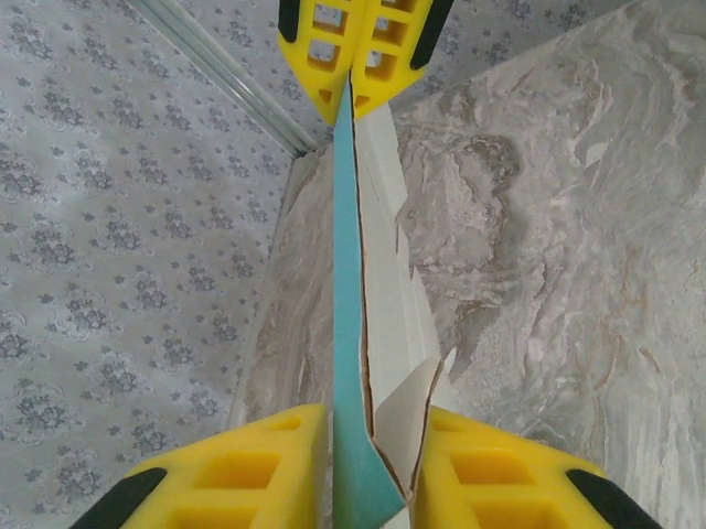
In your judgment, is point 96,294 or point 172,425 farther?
point 172,425

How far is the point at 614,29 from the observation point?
1.792ft

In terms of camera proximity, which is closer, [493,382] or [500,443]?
[500,443]

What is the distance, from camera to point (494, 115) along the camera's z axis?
60.1 cm

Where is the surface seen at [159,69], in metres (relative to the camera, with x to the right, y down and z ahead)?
(-0.320, -0.314, 0.689)

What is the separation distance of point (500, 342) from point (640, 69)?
35.9 cm

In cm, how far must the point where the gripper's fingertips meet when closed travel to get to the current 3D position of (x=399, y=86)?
11.8

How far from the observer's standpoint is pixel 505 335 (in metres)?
0.440

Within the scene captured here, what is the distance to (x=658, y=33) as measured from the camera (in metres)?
0.505

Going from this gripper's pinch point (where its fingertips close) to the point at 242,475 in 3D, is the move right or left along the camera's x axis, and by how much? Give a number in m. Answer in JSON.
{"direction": "left", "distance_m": 0.020}

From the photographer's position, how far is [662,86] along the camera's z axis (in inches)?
18.45

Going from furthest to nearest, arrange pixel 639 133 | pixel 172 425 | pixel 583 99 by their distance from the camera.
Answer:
pixel 172 425
pixel 583 99
pixel 639 133

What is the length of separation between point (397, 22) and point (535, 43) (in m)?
0.665

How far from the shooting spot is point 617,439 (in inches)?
13.50

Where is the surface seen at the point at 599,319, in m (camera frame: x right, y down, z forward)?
(0.221, 0.049, 0.395)

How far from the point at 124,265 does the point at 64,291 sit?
8.1 centimetres

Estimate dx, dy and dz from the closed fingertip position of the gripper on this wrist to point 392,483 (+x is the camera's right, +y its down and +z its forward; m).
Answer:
(0.004, -0.003, -0.030)

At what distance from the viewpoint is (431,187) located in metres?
0.605

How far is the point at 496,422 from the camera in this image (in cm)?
40.4

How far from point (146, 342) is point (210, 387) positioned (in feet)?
0.387

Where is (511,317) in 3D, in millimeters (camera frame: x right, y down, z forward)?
(158, 54, 446)

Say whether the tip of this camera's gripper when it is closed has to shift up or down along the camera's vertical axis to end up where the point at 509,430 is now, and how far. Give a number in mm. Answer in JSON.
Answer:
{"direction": "down", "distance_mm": 116}

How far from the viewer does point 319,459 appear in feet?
0.237

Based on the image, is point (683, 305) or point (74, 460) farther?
point (74, 460)

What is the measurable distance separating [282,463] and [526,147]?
55.4 cm

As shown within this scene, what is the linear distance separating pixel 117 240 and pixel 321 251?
28.6cm

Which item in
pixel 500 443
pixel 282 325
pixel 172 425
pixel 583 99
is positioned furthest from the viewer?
pixel 282 325
